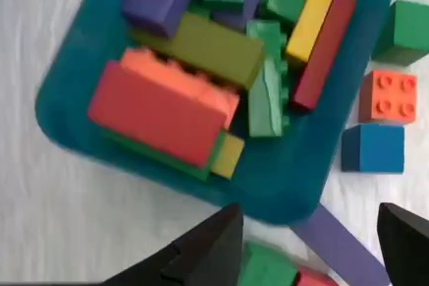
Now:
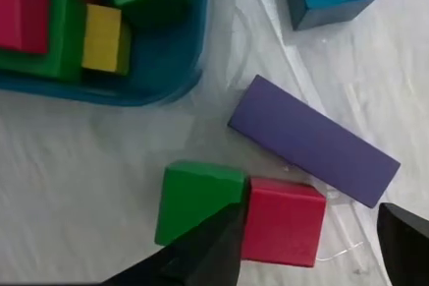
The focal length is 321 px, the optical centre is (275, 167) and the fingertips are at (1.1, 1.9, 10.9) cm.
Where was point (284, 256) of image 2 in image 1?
out of view
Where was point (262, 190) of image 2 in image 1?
[307, 280]
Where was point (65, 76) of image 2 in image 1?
[205, 178]
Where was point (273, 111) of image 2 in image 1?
[321, 226]
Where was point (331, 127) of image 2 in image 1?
[352, 240]
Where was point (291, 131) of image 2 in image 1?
[328, 240]
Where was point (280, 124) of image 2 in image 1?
[323, 235]
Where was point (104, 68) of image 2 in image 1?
[225, 175]
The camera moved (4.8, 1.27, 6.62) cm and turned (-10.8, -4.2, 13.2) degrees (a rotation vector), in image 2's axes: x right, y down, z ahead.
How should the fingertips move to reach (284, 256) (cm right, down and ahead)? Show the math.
In image 1: out of view, so can't triangulate
Depth by eye ≈ 13.3 cm
Right of the camera = (x − centre x) × depth / focal length = (284 − 275) × 13.3 / 321 = 0.4 cm
Down from the camera = (y − centre y) × depth / focal length = (256 − 167) × 13.3 / 321 = 3.7 cm
From the fingertips = (right, down, depth) − fingertips = (0.4, 3.7, 13.3) − (1.1, 1.9, 10.9) = (-0.7, 1.8, 2.4) cm
Would the fingertips close on that exact spot? no
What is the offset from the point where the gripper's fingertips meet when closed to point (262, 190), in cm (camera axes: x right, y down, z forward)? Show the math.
In image 1: (307, 280)
Lens distortion: small
With the camera's turn undone = (307, 280) rotated by (10.8, 4.2, -13.2) degrees = (346, 205)
Disparity in x = 346 − 262 = 84 px
Pixels from centre = 346 − 275 = 71 px
Depth = (focal length × move right − pixels from centre × move ahead) / disparity = (321 × 4.8 − 71 × 6.62) / 84 = (1540.8 − 470.02) / 84 = 1070.78 / 84 = 12.7 cm
Right of the camera = (x − centre x) × depth / focal length = (262 − 275) × 12.7 / 321 = -0.5 cm
Down from the camera = (y − centre y) × depth / focal length = (190 − 167) × 12.7 / 321 = 0.9 cm
From the fingertips = (right, down, depth) − fingertips = (-0.5, 0.9, 12.7) − (1.1, 1.9, 10.9) = (-1.6, -1.0, 1.8) cm
Would the fingertips close on that exact spot? no
